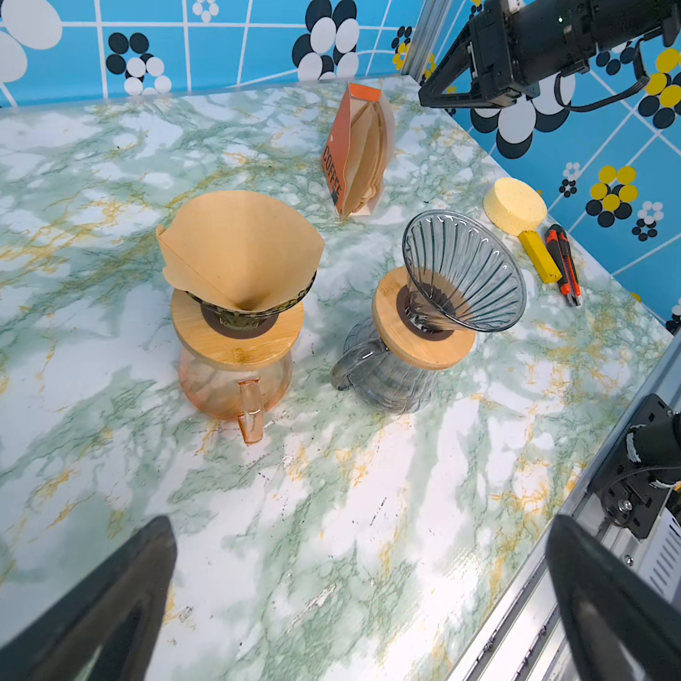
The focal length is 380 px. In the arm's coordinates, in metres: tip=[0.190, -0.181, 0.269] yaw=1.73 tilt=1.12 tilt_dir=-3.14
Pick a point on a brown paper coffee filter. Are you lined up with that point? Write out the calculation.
Brown paper coffee filter: at (239, 247)
Where the gripper would land if lowered straight down: (254, 588)
Offset right in the picture ~ -0.053 m
Offset up in the picture ~ 0.196 m
Picture right, in the arm's axes = (cos(yaw), sin(yaw)) = (cos(1.73), sin(1.73)) = (-0.159, 0.987)
Picture up, in the arm's axes = (-sin(yaw), cos(yaw)) = (-0.987, -0.159)
Move = offset right * picture right + offset up * picture up = -0.053 * (-0.159, 0.987) + 0.196 * (-0.987, -0.159) = (-0.185, -0.083) m
Goal = tip + move = (0.190, -0.181) + (-0.185, -0.083) = (0.005, -0.264) m
Distance to move = sqrt((-0.185)**2 + (-0.083)**2) = 0.203 m
Lined up (within 0.02 m)? 0.203 >= 0.02, so no
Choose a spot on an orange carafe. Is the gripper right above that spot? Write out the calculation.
Orange carafe: at (232, 383)
Where the gripper would land if lowered straight down: (254, 588)
Offset right in the picture ~ -0.042 m
Offset up in the picture ~ 0.124 m
Picture right, in the arm's axes = (cos(yaw), sin(yaw)) = (cos(1.73), sin(1.73)) = (-0.159, 0.987)
Picture up, in the arm's axes = (-sin(yaw), cos(yaw)) = (-0.987, -0.159)
Move = offset right * picture right + offset up * picture up = -0.042 * (-0.159, 0.987) + 0.124 * (-0.987, -0.159) = (-0.116, -0.061) m
Goal = tip + move = (0.190, -0.181) + (-0.116, -0.061) = (0.074, -0.242) m
Distance to move = sqrt((-0.116)**2 + (-0.061)**2) = 0.131 m
Lined up (within 0.02 m)? 0.131 >= 0.02, so no
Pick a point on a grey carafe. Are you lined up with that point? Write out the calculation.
Grey carafe: at (385, 383)
Where the gripper would land if lowered straight down: (254, 588)
Offset right in the picture ~ 0.097 m
Offset up in the picture ~ 0.152 m
Picture right, in the arm's axes = (cos(yaw), sin(yaw)) = (cos(1.73), sin(1.73)) = (-0.159, 0.987)
Picture up, in the arm's axes = (-sin(yaw), cos(yaw)) = (-0.987, -0.159)
Move = offset right * picture right + offset up * picture up = 0.097 * (-0.159, 0.987) + 0.152 * (-0.987, -0.159) = (-0.165, 0.072) m
Goal = tip + move = (0.190, -0.181) + (-0.165, 0.072) = (0.025, -0.109) m
Distance to move = sqrt((-0.165)**2 + 0.072**2) = 0.180 m
Lined up (within 0.02 m)? 0.180 >= 0.02, so no
